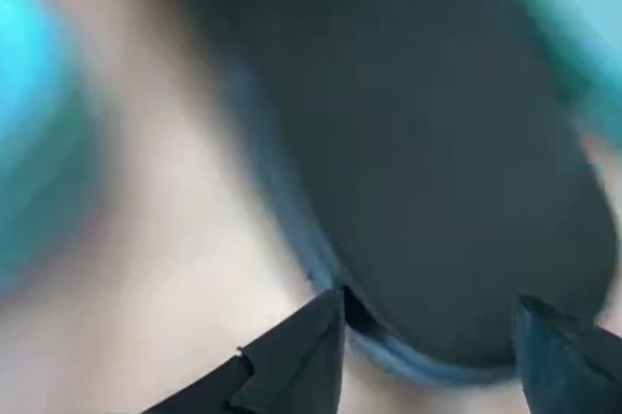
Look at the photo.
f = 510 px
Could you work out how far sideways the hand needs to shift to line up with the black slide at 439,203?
right 3 mm
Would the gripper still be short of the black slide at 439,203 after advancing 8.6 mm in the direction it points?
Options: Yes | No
Yes
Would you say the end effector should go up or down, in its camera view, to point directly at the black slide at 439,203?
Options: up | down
up
